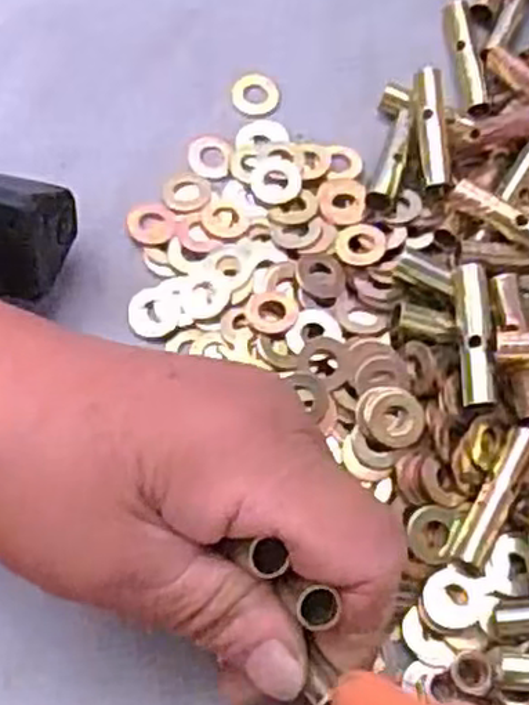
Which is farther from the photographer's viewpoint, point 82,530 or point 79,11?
point 79,11

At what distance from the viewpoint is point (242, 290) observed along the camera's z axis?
11.12 inches

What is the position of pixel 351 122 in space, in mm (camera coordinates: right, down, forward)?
(30, -79, 318)

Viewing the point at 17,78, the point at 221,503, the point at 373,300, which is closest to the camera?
the point at 221,503

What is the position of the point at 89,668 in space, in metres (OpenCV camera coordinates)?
(-0.049, 0.088, 0.242)

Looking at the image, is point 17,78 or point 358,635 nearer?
point 358,635

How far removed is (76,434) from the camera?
0.612 ft

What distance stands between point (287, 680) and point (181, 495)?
52mm

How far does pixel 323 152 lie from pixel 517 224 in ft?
0.23

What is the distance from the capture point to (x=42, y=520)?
7.54 inches

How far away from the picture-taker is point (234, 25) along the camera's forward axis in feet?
1.09

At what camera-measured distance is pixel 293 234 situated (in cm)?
29.3

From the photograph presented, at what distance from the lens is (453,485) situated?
25.6cm

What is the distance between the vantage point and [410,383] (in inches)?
10.51

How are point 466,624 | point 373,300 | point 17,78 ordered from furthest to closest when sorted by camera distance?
point 17,78 > point 373,300 > point 466,624

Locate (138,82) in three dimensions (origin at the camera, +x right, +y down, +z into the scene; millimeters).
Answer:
(-44, -93, 316)

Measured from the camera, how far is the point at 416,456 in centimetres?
25.9

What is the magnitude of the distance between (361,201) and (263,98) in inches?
2.18

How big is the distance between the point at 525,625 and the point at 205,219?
16.0 centimetres

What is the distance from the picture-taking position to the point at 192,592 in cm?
19.5

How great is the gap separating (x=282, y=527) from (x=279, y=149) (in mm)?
162

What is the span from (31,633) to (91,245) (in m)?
0.12

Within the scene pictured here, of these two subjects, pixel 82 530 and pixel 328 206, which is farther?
pixel 328 206
